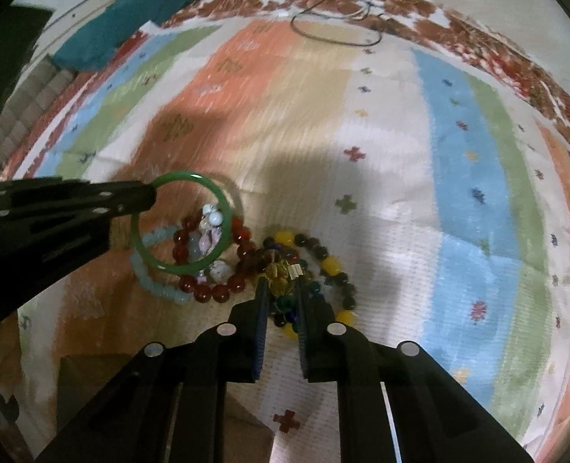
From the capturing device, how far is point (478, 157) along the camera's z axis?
0.657 ft

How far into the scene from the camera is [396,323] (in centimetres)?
14.6

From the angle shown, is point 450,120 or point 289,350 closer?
point 289,350

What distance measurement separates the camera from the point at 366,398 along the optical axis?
43mm

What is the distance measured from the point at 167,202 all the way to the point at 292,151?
122mm

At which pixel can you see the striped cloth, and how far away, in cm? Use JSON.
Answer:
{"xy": [459, 169], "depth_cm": 19.3}

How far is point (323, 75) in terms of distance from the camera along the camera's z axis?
0.251m

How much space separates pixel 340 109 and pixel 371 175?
0.090 meters

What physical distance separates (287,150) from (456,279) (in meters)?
0.185

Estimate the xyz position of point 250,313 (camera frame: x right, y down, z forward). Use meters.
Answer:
(-0.013, 0.030, 0.083)

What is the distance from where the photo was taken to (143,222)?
0.185 m

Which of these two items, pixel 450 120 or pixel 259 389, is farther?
pixel 450 120

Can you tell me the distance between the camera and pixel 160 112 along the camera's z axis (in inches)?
9.31

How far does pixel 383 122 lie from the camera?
0.710 ft

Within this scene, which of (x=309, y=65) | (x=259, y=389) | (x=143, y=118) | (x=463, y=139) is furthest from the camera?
(x=309, y=65)

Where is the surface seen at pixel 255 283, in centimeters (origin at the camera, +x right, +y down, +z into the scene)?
(-2.1, 3.7, 16.5)

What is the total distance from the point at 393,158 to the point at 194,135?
20.0 centimetres

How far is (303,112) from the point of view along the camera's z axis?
0.737ft
